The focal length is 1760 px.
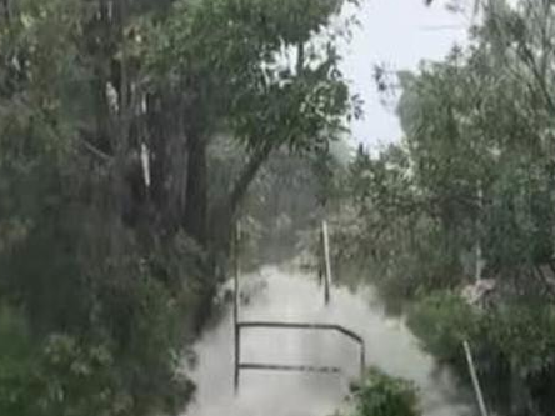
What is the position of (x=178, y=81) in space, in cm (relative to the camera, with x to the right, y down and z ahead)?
(-90, -114, 1595)

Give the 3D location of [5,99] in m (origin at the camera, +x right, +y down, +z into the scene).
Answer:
(-2.48, -0.99, 16.03)

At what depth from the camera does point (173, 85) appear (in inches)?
631

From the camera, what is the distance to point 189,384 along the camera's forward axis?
1691cm

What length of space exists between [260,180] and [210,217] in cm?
62

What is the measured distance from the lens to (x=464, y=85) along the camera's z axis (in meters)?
15.6

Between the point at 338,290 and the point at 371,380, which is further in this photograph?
the point at 338,290

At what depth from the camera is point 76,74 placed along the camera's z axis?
52.7ft

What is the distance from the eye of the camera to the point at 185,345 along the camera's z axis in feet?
55.7

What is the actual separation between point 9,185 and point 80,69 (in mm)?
1260

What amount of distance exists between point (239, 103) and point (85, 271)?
2064 millimetres

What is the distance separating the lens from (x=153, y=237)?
54.9ft

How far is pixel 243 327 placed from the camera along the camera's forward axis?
17812 millimetres

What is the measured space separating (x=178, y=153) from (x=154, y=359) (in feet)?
6.83

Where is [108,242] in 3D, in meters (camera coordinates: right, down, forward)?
(-1.56, 0.32, 16.17)

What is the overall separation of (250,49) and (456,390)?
380 cm

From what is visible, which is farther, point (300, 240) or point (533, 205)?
point (300, 240)

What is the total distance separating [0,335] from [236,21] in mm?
3522

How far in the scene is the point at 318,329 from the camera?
17.9 metres

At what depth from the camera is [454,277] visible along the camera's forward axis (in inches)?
626
